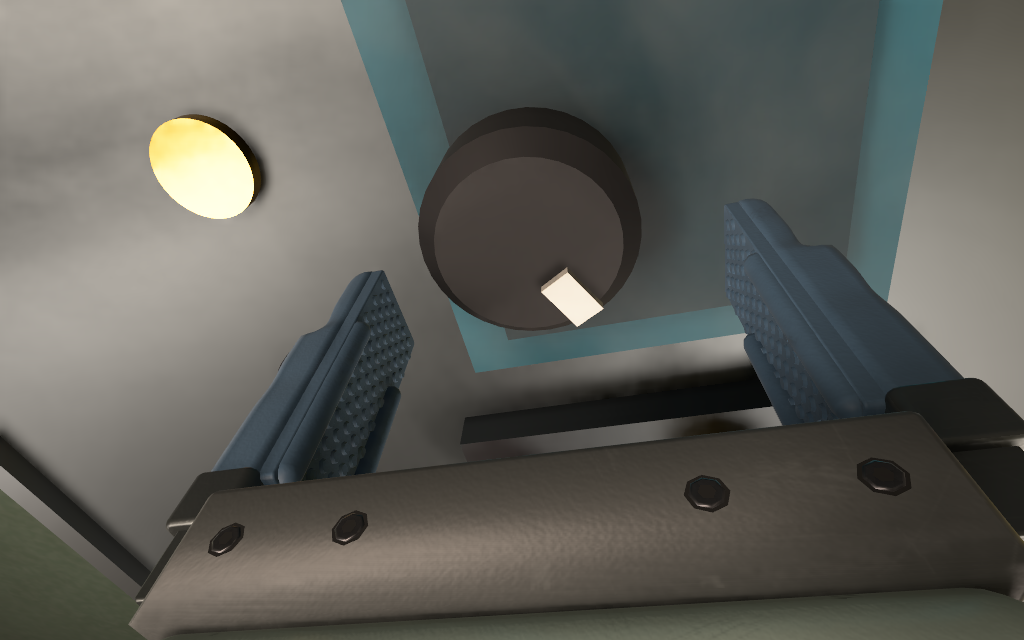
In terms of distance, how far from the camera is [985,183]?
255 millimetres

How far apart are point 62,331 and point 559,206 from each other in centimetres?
37.1

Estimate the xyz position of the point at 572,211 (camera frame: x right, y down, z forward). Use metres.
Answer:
(0.016, -0.030, 0.143)

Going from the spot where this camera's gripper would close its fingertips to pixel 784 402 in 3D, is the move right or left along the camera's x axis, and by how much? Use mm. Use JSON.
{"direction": "right", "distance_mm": 44}

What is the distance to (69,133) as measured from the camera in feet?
0.881

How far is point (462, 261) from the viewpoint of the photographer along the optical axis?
0.154 m

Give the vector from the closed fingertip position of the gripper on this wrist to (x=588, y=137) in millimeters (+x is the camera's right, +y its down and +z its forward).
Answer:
(9, -38, -10)

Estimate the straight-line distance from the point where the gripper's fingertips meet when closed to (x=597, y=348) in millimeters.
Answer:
69

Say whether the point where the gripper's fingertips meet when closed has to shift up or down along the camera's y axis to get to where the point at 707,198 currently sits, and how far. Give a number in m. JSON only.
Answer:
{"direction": "up", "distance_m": 0.027}

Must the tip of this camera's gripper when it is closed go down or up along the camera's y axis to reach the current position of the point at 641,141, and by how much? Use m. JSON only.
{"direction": "up", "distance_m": 0.042}

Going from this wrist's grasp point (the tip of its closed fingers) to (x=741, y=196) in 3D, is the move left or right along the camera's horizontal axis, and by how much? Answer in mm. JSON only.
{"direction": "right", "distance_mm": 61}

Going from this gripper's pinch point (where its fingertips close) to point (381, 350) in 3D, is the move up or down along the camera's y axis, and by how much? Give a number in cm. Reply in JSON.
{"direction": "down", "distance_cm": 2.0}

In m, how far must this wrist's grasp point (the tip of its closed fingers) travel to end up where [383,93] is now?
0.079

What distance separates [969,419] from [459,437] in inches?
13.19

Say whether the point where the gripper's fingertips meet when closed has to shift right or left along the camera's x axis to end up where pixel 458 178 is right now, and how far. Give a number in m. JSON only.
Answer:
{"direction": "left", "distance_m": 0.026}

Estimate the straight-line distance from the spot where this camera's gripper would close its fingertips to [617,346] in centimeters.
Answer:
7.1

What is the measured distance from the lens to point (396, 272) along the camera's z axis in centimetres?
30.4

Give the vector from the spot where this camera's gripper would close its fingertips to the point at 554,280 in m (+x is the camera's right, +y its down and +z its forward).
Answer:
(0.000, 0.000, 0.000)

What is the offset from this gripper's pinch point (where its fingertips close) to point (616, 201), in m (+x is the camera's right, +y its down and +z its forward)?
(0.016, -0.021, -0.011)
